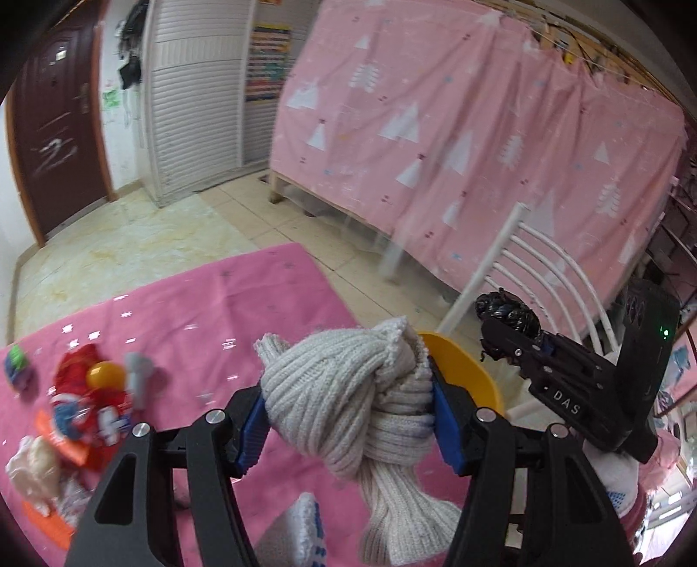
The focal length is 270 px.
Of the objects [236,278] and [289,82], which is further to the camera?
[289,82]

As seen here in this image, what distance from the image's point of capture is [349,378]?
0.08 m

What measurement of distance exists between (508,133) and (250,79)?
181.8 cm

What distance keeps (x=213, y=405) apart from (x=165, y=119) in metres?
1.90

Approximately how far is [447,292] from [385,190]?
60.8 cm

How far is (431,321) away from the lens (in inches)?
52.31

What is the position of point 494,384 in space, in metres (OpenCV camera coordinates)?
(0.239, 0.145, 0.381)

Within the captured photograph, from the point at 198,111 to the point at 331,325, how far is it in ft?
6.38

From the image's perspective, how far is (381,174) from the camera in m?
1.19

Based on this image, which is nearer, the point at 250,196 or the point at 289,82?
the point at 289,82

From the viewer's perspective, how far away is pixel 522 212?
42.5 centimetres

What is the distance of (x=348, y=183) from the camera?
131.5cm

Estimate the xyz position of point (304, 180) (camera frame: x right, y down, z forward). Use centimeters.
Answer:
(-27.0, -68.9, 146.2)

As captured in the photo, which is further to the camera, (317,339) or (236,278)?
(236,278)

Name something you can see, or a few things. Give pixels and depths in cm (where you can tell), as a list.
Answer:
- black bag (505, 305): 19.3 cm
- pink curtain (479, 152): 89.8 cm
- pink starred tablecloth (244, 305): 26.8 cm
- knotted cream knitted cloth (349, 393): 7.9 cm
- yellow ball (105, 375)

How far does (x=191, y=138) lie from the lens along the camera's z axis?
1404 millimetres

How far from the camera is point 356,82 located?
3.388 ft

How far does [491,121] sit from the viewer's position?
80.2 centimetres
